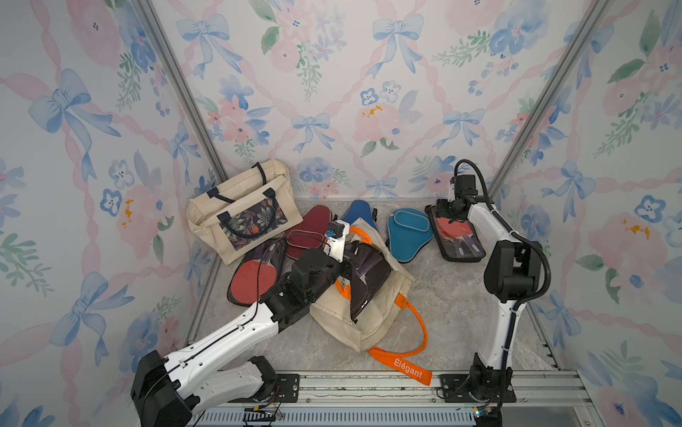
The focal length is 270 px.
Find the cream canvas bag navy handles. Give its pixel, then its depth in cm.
(234, 215), 95.7 cm
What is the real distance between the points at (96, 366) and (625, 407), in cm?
124.3
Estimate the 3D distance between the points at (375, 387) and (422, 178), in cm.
83.2
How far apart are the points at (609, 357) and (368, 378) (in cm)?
63.3
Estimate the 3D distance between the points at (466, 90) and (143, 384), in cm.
111.5
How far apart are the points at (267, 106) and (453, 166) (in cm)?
77.8
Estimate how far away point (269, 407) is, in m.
0.723
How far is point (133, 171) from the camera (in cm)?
66.5
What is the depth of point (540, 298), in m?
0.939
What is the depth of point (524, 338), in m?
0.851
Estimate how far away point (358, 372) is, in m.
0.794
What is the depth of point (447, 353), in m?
0.823
